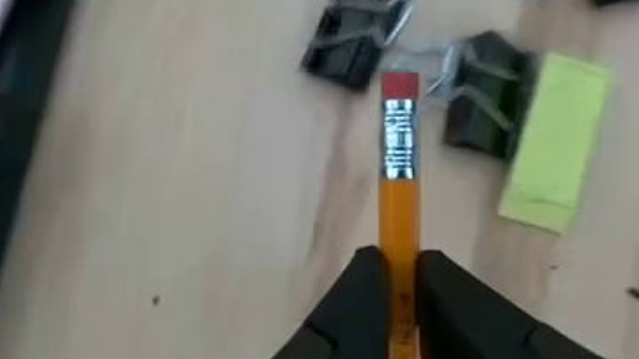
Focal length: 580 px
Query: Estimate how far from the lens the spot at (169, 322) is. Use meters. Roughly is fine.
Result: 0.17 metres
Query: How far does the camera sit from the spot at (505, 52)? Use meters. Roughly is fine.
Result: 0.16 metres
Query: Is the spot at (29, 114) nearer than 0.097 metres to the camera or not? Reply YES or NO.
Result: NO
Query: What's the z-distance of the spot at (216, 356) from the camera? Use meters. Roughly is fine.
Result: 0.16 metres
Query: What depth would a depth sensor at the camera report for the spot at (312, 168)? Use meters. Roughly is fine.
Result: 0.16 metres
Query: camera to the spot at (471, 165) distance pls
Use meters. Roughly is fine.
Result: 0.16 metres
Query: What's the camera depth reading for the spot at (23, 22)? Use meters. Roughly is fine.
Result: 0.17 metres
